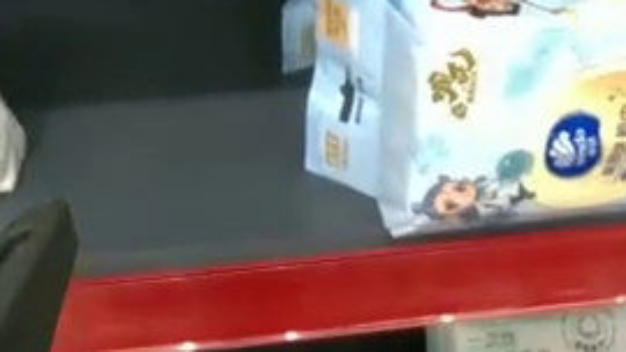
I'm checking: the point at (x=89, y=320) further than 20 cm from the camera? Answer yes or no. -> Yes.
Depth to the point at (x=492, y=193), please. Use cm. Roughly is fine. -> It's 33 cm away.
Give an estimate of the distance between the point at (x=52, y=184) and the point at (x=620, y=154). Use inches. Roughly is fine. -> Roughly 11 in.
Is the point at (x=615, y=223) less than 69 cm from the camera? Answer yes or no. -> Yes.
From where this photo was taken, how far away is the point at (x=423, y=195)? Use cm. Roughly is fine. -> I'd estimate 33 cm.
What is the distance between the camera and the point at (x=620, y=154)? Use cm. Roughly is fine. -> I'd say 33 cm.
